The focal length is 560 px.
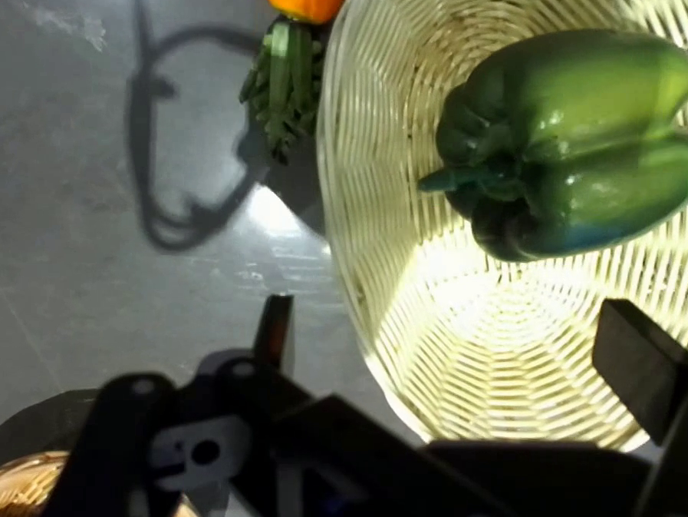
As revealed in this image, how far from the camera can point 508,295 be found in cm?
29.8

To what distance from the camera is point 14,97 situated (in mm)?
296

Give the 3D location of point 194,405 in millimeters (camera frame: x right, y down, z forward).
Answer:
(-29, 29, 111)

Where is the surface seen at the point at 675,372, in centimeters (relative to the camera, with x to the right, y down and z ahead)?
(7.4, 2.5, 12.5)

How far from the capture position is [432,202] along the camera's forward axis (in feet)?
0.90

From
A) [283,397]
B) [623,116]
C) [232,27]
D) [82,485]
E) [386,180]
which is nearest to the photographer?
[82,485]

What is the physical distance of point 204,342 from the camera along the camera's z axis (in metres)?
0.34

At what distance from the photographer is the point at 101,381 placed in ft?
1.14

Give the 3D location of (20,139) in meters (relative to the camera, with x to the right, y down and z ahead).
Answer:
(-0.173, -0.064, 0.302)

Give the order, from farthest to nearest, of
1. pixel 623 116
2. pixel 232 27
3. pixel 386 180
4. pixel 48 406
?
pixel 48 406
pixel 232 27
pixel 386 180
pixel 623 116

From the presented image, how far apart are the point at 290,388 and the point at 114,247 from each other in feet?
0.81

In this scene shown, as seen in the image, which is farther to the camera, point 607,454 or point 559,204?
point 559,204

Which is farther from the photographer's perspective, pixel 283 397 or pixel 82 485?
pixel 283 397

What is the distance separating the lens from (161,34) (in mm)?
289

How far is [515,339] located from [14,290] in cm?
28.4

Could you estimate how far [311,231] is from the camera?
32.3cm

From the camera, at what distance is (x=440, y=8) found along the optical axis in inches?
9.54

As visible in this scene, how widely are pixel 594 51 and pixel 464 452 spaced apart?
5.67 inches

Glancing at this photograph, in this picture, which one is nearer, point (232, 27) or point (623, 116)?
point (623, 116)

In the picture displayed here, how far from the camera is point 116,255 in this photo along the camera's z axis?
323mm

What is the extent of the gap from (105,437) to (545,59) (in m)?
0.17

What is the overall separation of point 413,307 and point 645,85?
5.10 inches

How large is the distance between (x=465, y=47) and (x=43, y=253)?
10.00 inches
